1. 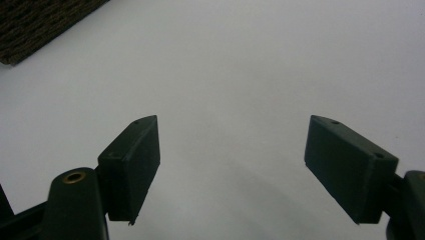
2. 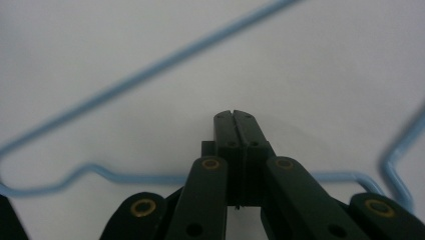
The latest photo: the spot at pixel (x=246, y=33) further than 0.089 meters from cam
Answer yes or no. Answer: Yes
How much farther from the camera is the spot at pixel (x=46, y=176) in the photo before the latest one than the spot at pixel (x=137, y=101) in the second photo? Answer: 0.056 meters
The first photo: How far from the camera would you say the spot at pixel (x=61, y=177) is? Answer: ~0.065 meters
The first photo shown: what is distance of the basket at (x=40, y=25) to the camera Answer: ~0.274 meters
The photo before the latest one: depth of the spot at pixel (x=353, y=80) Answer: ~0.179 meters
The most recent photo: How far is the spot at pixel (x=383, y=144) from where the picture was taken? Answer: ~0.102 meters
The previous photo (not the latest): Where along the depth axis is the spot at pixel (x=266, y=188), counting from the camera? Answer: ~0.149 meters
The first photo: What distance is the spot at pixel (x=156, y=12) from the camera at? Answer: ~0.284 meters
